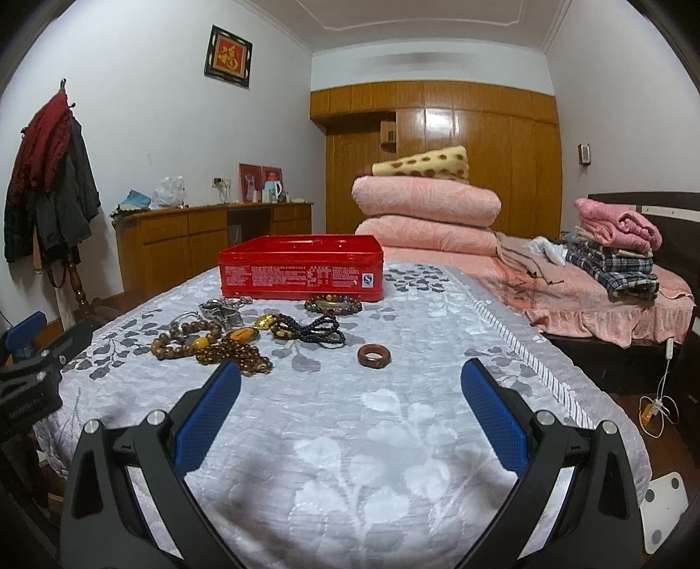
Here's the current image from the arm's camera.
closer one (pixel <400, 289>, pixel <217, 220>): pixel <400, 289>
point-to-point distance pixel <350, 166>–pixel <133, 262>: 3.46 metres
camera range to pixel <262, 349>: 0.24 metres
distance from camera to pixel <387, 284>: 0.46 metres
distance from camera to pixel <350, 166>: 3.95 metres
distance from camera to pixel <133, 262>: 1.31 metres
